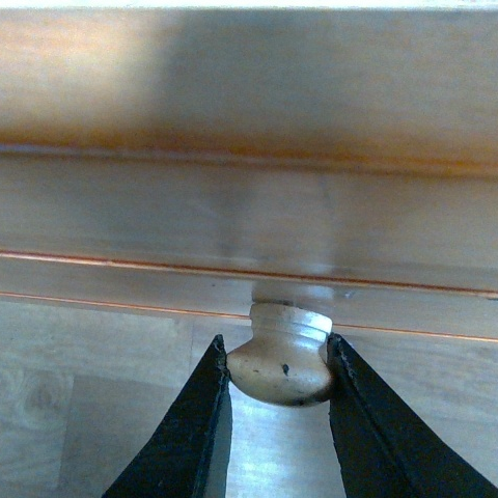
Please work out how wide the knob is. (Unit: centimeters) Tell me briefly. A grasp on the knob requires a jaw opening of about 1.9 centimetres.
